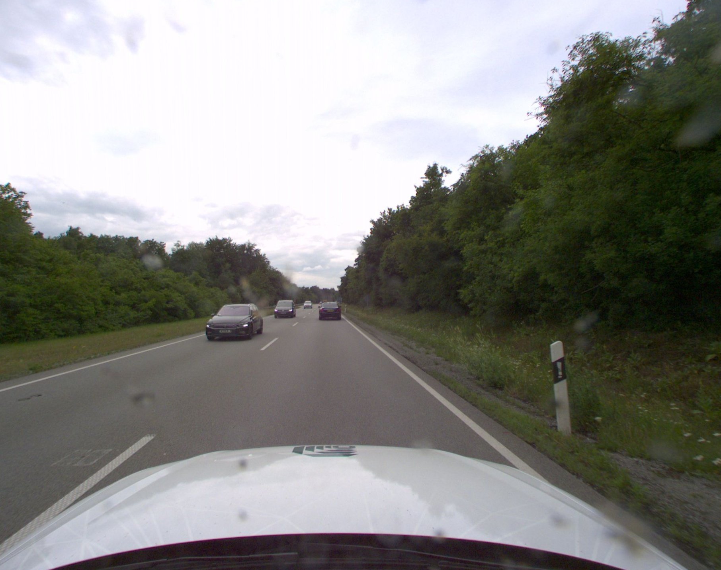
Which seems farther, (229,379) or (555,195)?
(555,195)

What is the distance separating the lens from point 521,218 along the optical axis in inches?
600

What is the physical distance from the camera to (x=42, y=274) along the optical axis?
80.2 ft

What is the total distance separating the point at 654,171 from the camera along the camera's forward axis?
8.80 meters

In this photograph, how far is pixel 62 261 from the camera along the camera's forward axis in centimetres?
3015

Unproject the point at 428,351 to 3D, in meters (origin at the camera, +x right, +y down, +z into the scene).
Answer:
(1.97, 1.97, 11.81)

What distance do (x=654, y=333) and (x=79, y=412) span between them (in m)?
11.1

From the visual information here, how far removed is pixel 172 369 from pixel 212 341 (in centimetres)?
615

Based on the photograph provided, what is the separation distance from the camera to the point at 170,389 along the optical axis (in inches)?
250

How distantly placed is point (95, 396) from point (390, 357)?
6.88m

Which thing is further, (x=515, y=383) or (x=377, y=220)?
(x=377, y=220)

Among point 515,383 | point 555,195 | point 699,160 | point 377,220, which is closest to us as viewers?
point 515,383

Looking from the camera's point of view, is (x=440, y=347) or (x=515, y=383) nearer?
(x=515, y=383)

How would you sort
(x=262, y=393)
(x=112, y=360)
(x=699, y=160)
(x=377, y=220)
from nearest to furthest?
(x=262, y=393) < (x=699, y=160) < (x=112, y=360) < (x=377, y=220)

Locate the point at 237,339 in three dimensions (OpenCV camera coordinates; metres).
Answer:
(-5.10, 2.22, 15.38)

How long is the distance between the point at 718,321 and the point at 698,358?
1.19 m

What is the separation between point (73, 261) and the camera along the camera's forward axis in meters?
30.7

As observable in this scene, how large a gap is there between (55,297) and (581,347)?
2824 centimetres

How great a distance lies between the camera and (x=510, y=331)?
1407 centimetres

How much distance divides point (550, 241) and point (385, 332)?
1005cm

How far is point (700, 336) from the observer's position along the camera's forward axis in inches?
316

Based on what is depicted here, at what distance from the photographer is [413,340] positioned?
15227mm

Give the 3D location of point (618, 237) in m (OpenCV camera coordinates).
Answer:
(5.32, -0.95, 8.79)
